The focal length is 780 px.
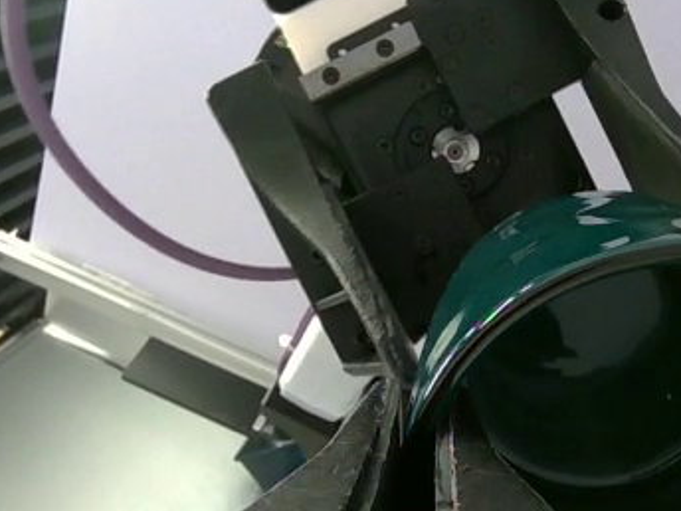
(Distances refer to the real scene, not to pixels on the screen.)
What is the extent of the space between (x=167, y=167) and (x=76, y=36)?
16.2 cm

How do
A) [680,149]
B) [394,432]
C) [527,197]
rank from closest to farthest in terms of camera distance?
[394,432]
[680,149]
[527,197]

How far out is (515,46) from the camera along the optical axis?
24.8 centimetres

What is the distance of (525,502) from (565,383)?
0.11m

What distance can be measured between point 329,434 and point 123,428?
3.07 m

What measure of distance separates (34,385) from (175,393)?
9.196 ft

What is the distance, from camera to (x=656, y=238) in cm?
12.2

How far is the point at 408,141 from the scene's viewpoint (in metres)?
0.27

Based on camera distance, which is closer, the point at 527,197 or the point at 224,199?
the point at 527,197

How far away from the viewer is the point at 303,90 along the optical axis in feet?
0.89

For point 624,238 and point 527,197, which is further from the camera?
point 527,197

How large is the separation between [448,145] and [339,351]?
0.256ft

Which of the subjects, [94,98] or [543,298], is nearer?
[543,298]

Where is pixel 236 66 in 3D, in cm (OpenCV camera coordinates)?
(-10.3, -19.3, 83.2)

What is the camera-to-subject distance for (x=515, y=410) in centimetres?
19.2

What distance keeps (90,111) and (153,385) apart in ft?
1.25

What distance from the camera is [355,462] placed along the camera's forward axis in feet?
0.32

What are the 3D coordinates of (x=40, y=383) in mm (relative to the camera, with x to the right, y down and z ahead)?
(-1318, 573, 3632)

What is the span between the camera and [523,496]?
0.09m

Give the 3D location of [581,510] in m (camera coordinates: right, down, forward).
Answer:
(0.060, 0.064, 0.187)

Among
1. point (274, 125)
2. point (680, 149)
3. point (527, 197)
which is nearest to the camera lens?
point (680, 149)

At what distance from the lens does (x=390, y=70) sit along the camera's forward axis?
26.7 cm

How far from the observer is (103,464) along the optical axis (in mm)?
3349
